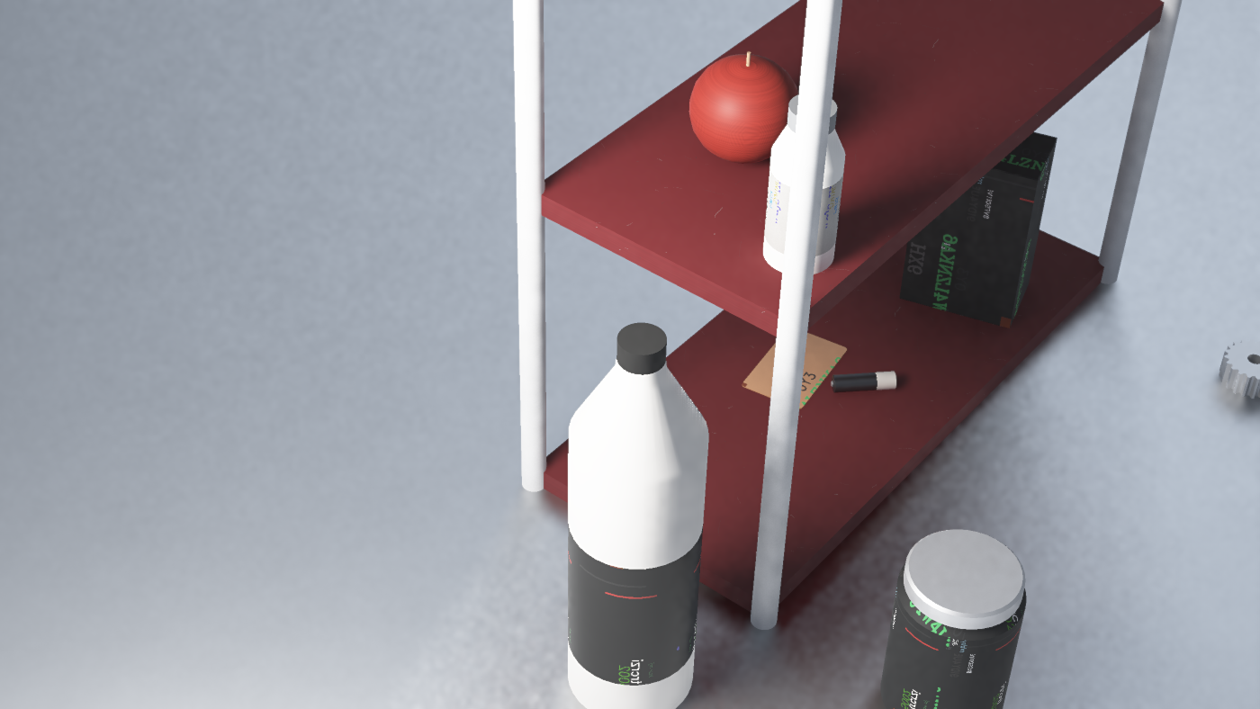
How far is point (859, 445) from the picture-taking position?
1584 mm

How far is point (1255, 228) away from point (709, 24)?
1.901ft

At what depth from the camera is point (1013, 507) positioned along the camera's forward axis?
1563 millimetres

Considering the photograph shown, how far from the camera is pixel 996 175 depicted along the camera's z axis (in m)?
1.604

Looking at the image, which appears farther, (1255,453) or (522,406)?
(1255,453)

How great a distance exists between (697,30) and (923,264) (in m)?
0.483

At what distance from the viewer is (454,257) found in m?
1.775

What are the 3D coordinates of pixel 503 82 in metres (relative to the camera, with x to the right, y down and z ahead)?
(-0.123, -0.265, 1.981)

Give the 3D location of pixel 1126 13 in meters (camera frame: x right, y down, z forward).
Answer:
(0.382, -0.263, 1.571)

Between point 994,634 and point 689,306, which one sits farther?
point 689,306

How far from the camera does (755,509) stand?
5.019 ft

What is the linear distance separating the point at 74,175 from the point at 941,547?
3.016 ft

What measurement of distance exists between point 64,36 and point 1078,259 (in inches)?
39.84

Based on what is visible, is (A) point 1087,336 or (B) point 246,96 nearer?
(A) point 1087,336

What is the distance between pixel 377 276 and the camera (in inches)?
69.04

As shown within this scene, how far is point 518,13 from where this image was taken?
1284 mm

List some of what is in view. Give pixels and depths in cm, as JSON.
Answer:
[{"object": "jar", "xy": [954, 623], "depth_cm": 131.1}, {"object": "battery", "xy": [863, 381], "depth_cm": 162.2}]

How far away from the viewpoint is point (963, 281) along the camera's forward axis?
1681 mm
